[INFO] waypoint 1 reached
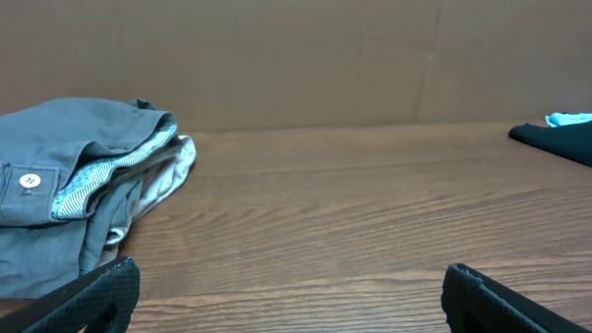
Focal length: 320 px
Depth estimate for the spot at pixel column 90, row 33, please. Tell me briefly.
Around 493mm.

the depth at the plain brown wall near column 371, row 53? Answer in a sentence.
I'd estimate 591mm.

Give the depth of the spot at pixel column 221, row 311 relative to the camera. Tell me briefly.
Close to 278mm.

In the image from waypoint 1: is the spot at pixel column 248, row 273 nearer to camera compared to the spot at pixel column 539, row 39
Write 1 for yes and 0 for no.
1

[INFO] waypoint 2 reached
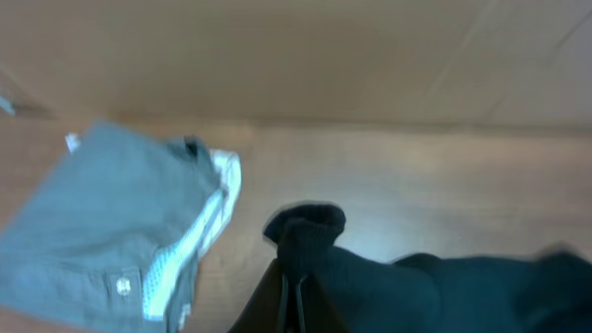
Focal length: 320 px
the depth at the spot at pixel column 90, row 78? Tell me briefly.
Close to 500mm.

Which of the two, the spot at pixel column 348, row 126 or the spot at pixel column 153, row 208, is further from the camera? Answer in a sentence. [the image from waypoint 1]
The spot at pixel column 348, row 126 is more distant.

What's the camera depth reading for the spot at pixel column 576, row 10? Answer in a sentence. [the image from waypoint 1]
Its depth is about 627mm.

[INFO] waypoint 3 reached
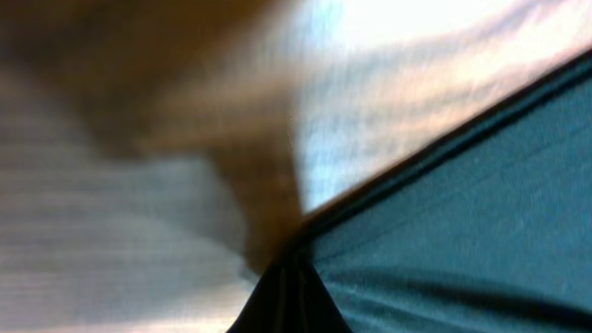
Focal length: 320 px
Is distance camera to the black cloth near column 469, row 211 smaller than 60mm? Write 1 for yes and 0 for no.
0

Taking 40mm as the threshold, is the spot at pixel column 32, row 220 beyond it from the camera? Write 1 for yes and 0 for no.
1

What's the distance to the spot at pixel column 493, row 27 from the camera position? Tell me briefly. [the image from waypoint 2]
About 392mm from the camera.

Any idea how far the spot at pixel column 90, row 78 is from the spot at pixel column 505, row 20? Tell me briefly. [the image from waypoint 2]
Around 594mm, point to point.

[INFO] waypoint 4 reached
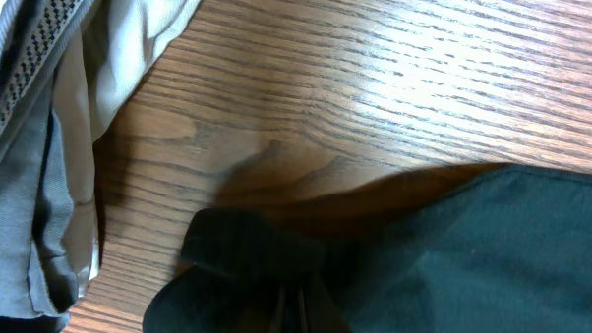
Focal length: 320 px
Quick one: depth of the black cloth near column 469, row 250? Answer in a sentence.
The camera is 150mm from the black cloth near column 469, row 250.

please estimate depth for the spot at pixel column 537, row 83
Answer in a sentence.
The camera is 128mm from the spot at pixel column 537, row 83.

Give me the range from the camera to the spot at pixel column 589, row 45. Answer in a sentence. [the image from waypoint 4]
It's about 123mm away.

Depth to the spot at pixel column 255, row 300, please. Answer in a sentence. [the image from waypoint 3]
I'd say 69mm.

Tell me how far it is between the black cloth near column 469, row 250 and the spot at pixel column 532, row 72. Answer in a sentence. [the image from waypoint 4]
It comes to 82mm.

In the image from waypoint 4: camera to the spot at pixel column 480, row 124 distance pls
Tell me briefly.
Estimated at 135mm.

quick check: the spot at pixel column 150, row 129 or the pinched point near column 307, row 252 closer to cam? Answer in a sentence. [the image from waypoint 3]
The spot at pixel column 150, row 129 is nearer the lens.

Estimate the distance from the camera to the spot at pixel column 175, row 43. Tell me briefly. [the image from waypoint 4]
135mm, roughly.

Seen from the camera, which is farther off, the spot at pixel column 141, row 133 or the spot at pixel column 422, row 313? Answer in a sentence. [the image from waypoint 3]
It would be the spot at pixel column 422, row 313.

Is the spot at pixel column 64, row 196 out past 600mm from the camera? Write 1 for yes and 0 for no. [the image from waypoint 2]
0

